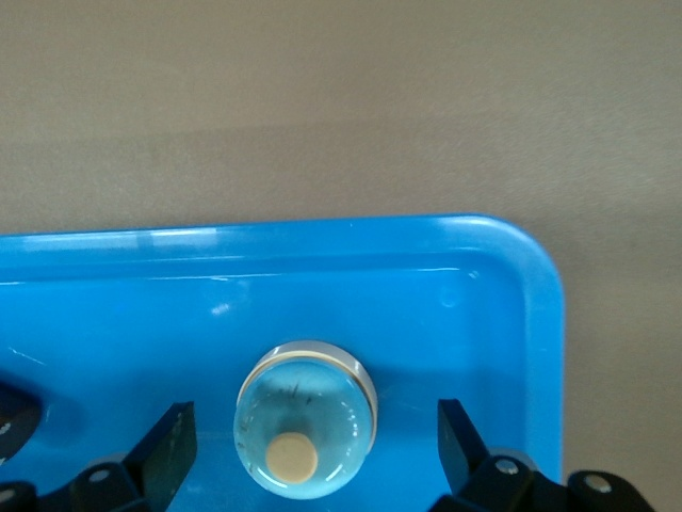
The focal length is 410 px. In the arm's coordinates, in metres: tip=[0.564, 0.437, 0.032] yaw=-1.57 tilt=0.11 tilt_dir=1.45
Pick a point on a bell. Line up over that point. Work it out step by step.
Bell: pixel (305, 417)
Spot straight below the gripper: (316, 407)
Gap right in the image ~ -0.003 m
Gap up in the image ~ -0.002 m
Image right, in the arm's axes = (cos(yaw), sin(yaw)) = (cos(-1.57), sin(-1.57)) = (0.001, -1.000)
Image up, in the arm's axes = (-sin(yaw), cos(yaw)) = (1.000, 0.001)
Move = gap right * image right + gap up * image up = -0.003 * (0.001, -1.000) + (-0.002) * (1.000, 0.001) = (-0.002, 0.003) m
New position = tip + move = (0.564, 0.437) + (-0.002, 0.003) = (0.562, 0.440) m
Distance to move = sqrt((-0.002)**2 + 0.003**2) = 0.004 m
Already lined up (within 0.02 m)? 0.004 < 0.02, so yes
